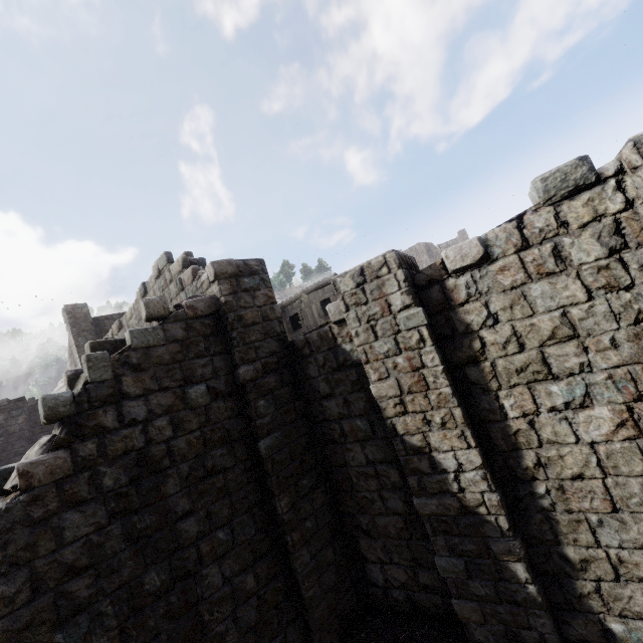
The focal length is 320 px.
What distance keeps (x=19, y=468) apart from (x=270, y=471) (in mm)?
3625

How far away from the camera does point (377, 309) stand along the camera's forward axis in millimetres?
5496

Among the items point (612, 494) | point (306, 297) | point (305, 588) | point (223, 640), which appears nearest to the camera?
point (612, 494)

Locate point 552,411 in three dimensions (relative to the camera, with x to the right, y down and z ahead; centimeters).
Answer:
(334, 130, 465)

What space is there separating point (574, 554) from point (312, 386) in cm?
483

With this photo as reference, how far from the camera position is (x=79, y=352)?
21.0m

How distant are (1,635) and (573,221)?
341 inches

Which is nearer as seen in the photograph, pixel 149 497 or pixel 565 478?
pixel 565 478

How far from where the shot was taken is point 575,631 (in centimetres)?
470

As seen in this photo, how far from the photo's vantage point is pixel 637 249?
4.07 meters

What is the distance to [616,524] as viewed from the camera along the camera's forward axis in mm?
4375

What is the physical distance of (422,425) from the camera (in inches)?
206

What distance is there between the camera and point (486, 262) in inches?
194

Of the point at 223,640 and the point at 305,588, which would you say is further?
the point at 305,588

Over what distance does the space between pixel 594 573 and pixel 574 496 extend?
1.08 meters

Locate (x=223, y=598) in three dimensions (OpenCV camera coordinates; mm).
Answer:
(-1582, 4469, 5191)

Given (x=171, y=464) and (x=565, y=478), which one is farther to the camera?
(x=171, y=464)

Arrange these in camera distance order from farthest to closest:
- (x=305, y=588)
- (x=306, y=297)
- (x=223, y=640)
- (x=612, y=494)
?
(x=306, y=297)
(x=305, y=588)
(x=223, y=640)
(x=612, y=494)

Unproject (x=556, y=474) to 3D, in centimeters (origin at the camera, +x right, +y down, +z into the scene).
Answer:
(342, 223, 468)

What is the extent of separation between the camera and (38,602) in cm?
392

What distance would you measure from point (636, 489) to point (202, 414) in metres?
6.53

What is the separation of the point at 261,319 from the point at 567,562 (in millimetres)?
6402

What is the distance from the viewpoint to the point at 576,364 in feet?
14.7
